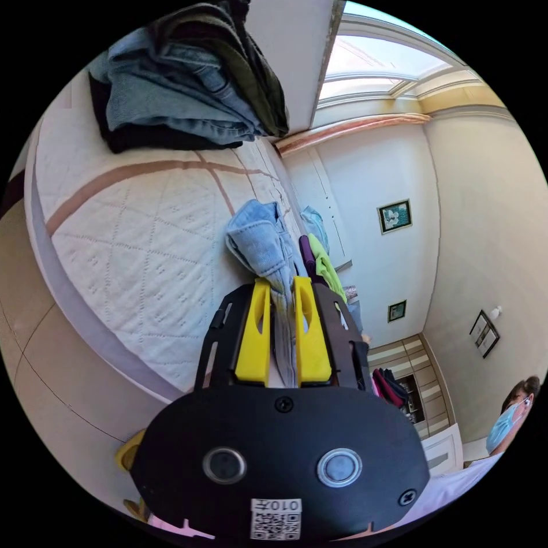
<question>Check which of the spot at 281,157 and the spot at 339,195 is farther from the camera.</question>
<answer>The spot at 339,195.</answer>
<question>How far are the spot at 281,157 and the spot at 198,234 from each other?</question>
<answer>~2.55m.</answer>
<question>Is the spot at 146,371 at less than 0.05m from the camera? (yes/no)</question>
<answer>No.</answer>
